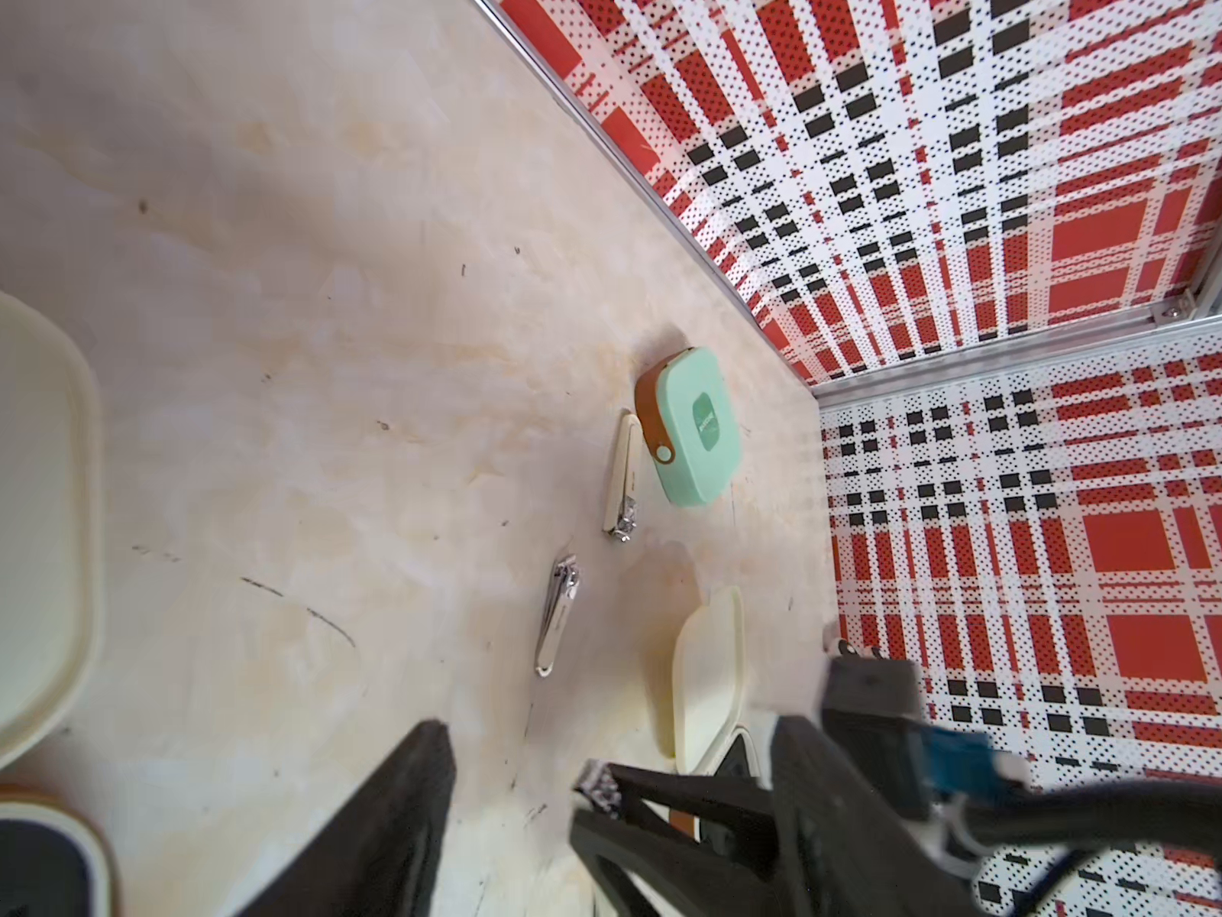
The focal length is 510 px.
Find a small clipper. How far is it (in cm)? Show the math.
Position in the image: (620, 510)
Edge pixels: (618, 539), (633, 414)
Size in pixels = √((633 - 618)² + (539 - 414)²) = 126 px
Real size ≈ 8.8 cm
Depth = focal length × real size / size in pixels = 510 × 8.8 / 126 = 35.6 cm
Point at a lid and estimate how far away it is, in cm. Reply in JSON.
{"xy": [4, 685], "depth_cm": 11.6}
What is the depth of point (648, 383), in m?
0.385
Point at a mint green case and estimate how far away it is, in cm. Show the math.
Position in the image: (696, 412)
Edge pixels: (697, 348), (697, 505)
Size in pixels = 505 - 348 = 157 px
Real size ≈ 12.3 cm
Depth = focal length × real size / size in pixels = 510 × 12.3 / 157 = 40.0 cm
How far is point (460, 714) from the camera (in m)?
0.228
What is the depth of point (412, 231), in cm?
24.7
